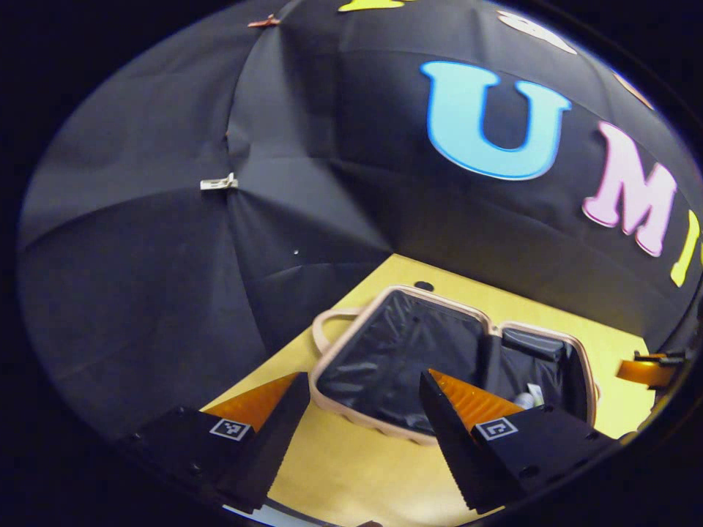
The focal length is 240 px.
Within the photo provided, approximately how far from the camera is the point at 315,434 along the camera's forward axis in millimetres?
221

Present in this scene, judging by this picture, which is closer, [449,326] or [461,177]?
[449,326]

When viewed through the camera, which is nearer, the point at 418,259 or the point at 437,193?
the point at 437,193

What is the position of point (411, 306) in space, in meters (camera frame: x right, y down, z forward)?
(0.116, 0.094, 0.434)

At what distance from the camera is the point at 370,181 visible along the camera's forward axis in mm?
571

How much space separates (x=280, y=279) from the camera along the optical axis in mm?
664

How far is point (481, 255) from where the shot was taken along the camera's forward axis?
0.560m

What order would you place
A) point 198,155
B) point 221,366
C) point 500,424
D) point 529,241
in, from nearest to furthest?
point 500,424, point 198,155, point 529,241, point 221,366

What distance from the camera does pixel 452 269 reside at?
652 millimetres

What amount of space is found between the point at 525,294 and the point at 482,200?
0.355 metres

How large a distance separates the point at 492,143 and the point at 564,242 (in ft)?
1.070

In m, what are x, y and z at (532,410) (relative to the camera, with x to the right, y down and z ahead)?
(0.078, 0.073, 0.058)

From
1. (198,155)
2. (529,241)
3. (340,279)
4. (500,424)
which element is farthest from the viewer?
(340,279)

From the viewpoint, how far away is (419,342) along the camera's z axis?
0.351 m

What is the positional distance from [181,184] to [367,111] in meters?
0.451

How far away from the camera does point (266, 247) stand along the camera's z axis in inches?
23.86

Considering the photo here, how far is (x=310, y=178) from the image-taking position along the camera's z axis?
585 mm

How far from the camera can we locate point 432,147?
43.0 centimetres

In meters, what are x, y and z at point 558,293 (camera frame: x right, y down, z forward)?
(0.591, 0.093, 0.472)

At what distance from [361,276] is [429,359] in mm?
469

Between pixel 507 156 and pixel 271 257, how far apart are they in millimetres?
645

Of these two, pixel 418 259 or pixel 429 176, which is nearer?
pixel 429 176

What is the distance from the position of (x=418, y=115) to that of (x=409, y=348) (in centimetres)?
52.0
